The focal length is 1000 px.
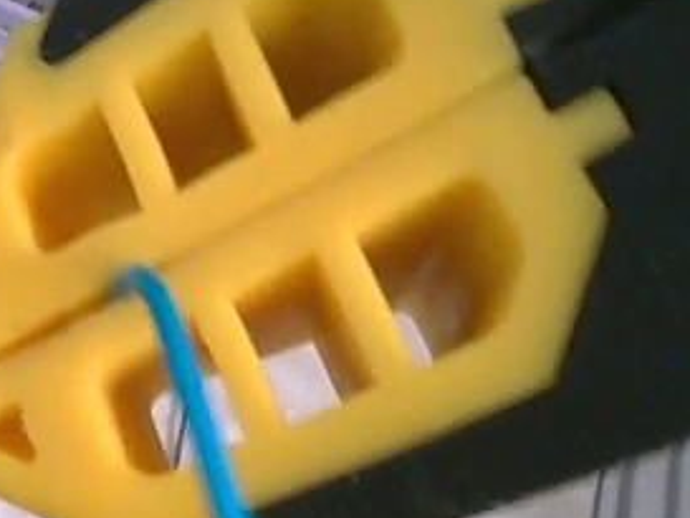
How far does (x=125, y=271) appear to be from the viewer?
0.08m

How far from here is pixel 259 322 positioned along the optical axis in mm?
83

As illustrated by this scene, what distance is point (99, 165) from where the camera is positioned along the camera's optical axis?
8.9 centimetres

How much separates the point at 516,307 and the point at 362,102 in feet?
0.06

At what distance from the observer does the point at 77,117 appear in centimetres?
8.2

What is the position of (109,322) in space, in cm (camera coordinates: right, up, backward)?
(-1.9, -0.5, -7.9)

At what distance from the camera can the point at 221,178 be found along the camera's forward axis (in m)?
0.08

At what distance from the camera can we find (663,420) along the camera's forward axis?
6.7 cm

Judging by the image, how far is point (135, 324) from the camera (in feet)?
0.26

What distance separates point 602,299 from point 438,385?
1.2cm

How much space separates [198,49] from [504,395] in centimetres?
3.6

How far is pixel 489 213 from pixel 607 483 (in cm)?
55.0

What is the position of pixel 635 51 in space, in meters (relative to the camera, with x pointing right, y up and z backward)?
(0.019, 0.014, -0.070)

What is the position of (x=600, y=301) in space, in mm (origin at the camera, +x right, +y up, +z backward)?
(16, -3, -69)

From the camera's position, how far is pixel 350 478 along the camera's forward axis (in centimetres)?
7.2

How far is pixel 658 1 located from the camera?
2.81 inches
